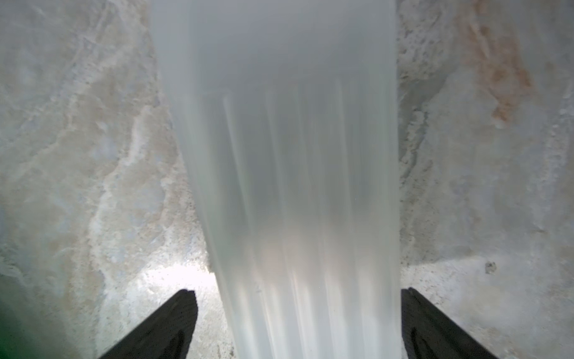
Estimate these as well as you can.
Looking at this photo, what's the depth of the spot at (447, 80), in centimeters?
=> approx. 8.9 centimetres
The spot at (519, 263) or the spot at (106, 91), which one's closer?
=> the spot at (106, 91)
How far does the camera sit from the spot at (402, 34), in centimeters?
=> approx. 8.5 centimetres
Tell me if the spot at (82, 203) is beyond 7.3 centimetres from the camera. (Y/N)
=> Y
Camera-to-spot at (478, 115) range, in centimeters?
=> approx. 9.3 centimetres
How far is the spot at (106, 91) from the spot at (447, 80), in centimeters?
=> approx. 14.1 centimetres
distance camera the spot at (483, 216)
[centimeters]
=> approx. 10.3 centimetres
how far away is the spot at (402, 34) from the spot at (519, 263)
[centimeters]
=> approx. 12.5 centimetres
